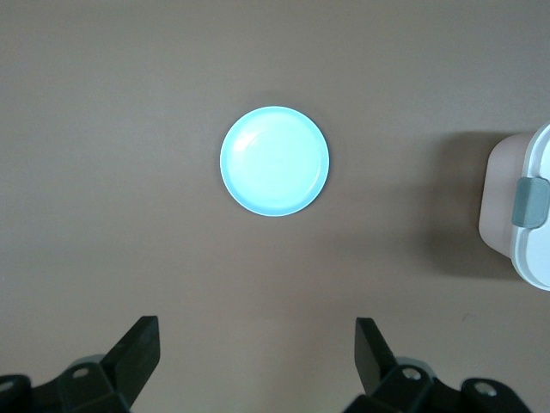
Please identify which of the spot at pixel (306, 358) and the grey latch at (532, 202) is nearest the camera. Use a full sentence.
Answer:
Of the spot at pixel (306, 358) and the grey latch at (532, 202), the shallower in depth is the grey latch at (532, 202).
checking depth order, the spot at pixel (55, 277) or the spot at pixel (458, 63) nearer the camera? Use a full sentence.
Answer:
Between the spot at pixel (55, 277) and the spot at pixel (458, 63), the one that comes first in depth is the spot at pixel (458, 63).
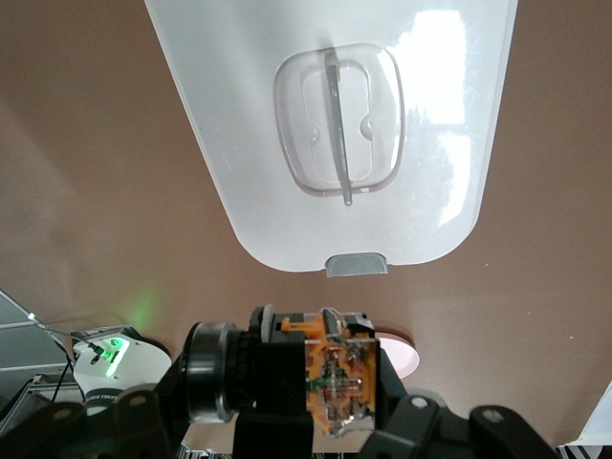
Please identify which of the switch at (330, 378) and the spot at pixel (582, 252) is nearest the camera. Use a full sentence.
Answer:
Of the switch at (330, 378) and the spot at pixel (582, 252), the shallower in depth is the switch at (330, 378).
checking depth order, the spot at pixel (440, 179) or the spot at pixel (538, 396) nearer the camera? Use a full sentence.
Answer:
Between the spot at pixel (440, 179) and the spot at pixel (538, 396), the one that comes first in depth is the spot at pixel (440, 179).
